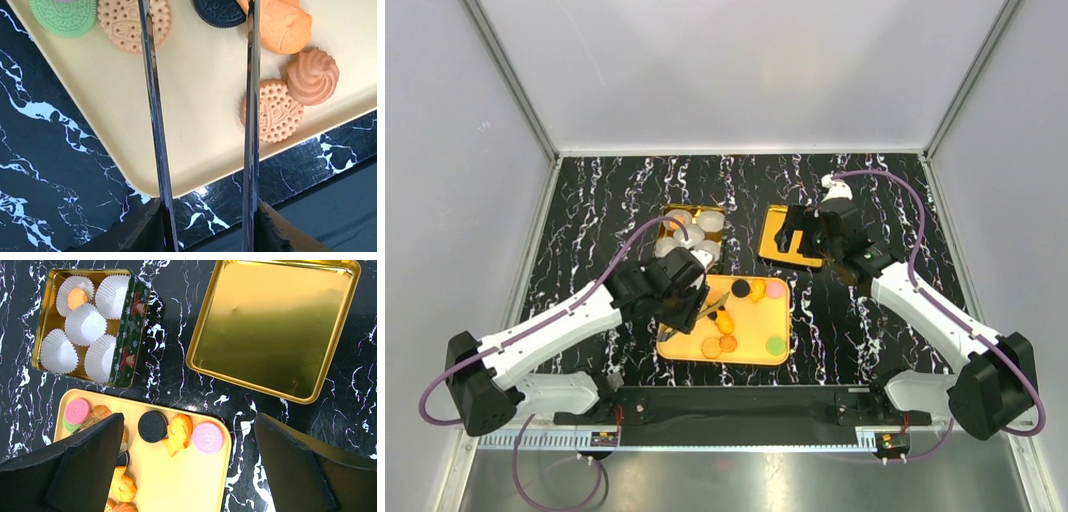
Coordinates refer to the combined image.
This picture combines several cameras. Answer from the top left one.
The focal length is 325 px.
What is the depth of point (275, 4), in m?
0.208
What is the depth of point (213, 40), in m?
0.234
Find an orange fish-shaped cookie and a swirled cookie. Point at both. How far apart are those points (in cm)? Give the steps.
Orange fish-shaped cookie: at (280, 20), depth ≈ 21.2 cm
Swirled cookie: at (313, 76), depth ≈ 23.0 cm
Difference in the image plane ≈ 4.2 cm
Depth difference = 23.0 - 21.2 = 1.8 cm
Distance = √(difference in the image plane² + depth difference²) = √(4.2² + 1.8²) = 4.6 cm
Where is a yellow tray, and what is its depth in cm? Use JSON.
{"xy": [363, 53], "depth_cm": 24.5}
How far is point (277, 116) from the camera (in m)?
0.250
